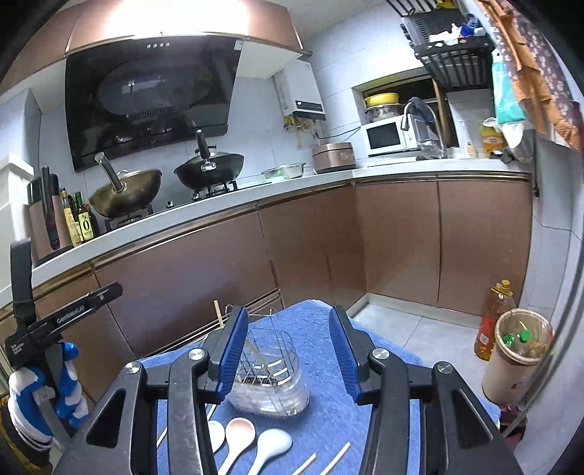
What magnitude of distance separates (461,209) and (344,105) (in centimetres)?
124.7

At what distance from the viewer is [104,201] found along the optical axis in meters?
0.575

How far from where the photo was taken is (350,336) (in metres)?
0.088

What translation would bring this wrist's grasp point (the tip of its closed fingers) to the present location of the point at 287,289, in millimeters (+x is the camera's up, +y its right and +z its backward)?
(-102, -7, -746)

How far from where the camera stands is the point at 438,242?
2.781ft

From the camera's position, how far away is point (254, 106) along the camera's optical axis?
1278 millimetres

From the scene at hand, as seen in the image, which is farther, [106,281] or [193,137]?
[193,137]

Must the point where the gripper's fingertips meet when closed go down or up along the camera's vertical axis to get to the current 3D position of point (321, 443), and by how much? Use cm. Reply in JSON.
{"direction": "down", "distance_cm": 22.9}

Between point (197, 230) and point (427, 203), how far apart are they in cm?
91.6

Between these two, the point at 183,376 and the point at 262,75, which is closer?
the point at 183,376

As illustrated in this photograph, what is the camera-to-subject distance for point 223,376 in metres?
0.072

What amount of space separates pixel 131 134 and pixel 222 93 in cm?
51.0

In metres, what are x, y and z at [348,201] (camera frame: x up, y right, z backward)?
(0.261, 0.301, -1.078)

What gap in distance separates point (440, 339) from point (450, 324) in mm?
136

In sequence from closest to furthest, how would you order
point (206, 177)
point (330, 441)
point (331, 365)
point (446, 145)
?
1. point (330, 441)
2. point (331, 365)
3. point (206, 177)
4. point (446, 145)

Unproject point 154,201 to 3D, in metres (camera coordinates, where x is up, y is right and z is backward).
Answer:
(0.273, -0.699, -0.993)

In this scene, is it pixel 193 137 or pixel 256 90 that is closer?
pixel 193 137

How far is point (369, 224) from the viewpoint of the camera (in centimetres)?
111.4

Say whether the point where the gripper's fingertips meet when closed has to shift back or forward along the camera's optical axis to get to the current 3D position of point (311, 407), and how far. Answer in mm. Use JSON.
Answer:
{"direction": "forward", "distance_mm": 168}

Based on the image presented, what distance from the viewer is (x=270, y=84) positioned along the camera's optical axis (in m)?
1.319

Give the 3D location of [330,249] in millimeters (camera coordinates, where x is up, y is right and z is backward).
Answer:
(21, 194, -1021)

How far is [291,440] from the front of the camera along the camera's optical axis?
23.9 centimetres

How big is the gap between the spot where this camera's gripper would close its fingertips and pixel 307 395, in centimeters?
25.2

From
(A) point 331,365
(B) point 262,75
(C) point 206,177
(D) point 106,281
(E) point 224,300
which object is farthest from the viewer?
(B) point 262,75

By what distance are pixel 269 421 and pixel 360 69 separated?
196.9cm

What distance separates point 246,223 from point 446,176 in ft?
2.691

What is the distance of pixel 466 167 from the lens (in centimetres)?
62.6
